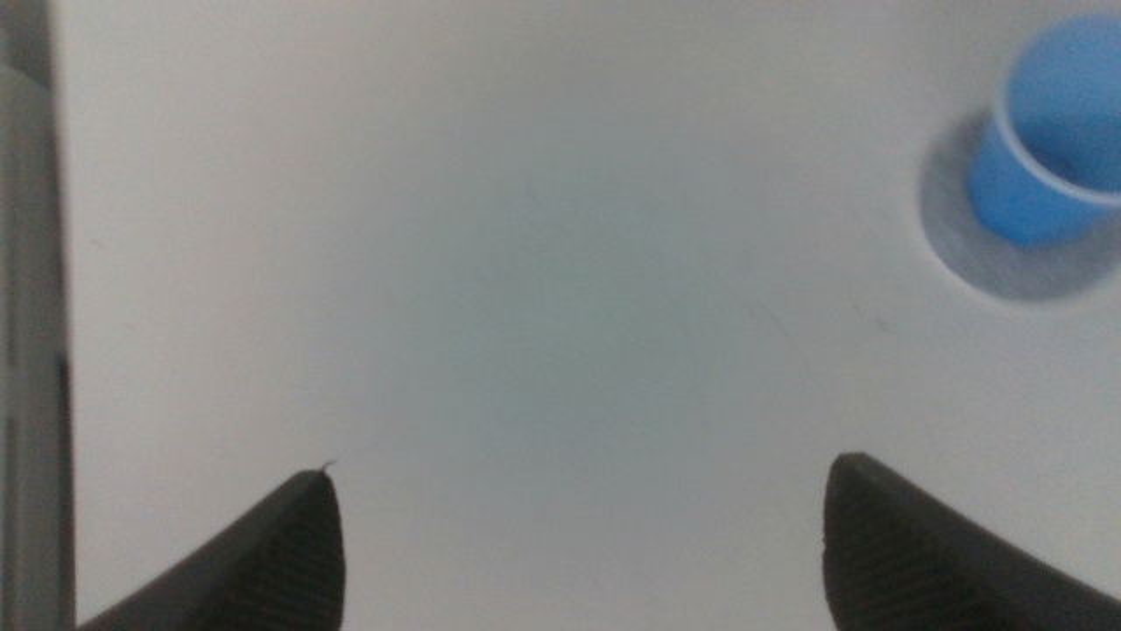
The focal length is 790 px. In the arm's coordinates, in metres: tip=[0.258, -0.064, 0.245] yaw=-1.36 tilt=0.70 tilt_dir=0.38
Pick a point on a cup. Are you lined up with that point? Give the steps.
Cup: pixel (1044, 174)
Spot straight below the gripper: (659, 545)
Offset right in the image ≈ 0.145 m
Offset up in the image ≈ 0.116 m
Image right, in the arm's axes = (cos(yaw), sin(yaw)) = (cos(-1.36), sin(-1.36)) = (0.209, -0.978)
Image up, in the arm's axes = (-sin(yaw), cos(yaw)) = (0.978, 0.209)
Move = offset right × image right + offset up × image up = 0.145 × (0.209, -0.978) + 0.116 × (0.978, 0.209) = (0.144, -0.118) m
Target = tip + move = (0.258, -0.064) + (0.144, -0.118) = (0.402, -0.182) m
Distance to move = √(0.144² + (-0.118)²) = 0.186 m
Lined up (within 0.02 m)? 0.186 ≥ 0.02, so no
